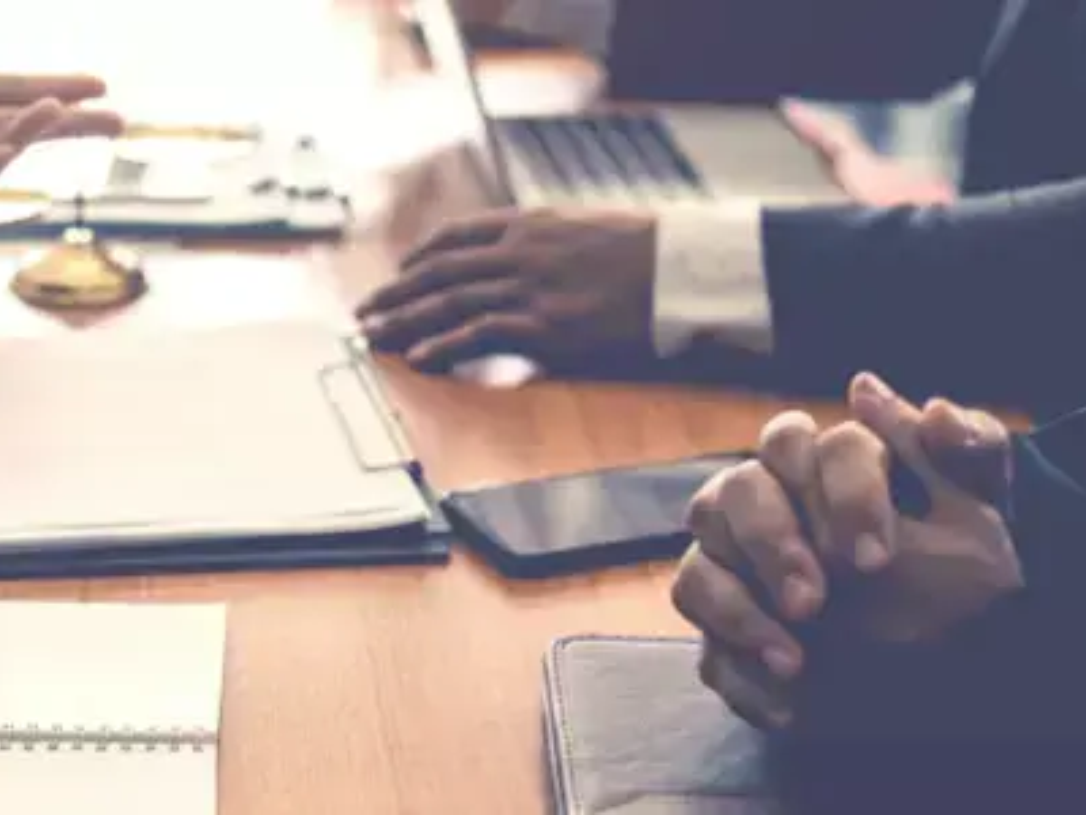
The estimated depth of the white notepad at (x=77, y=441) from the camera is 1.229 meters.
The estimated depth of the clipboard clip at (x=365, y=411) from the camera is 1.262 meters.
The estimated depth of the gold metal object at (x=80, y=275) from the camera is 1.426 meters.
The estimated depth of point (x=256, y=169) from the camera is 1.600 meters.
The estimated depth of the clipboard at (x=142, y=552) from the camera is 1.167 meters.
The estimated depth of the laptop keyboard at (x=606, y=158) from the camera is 1.600 meters.
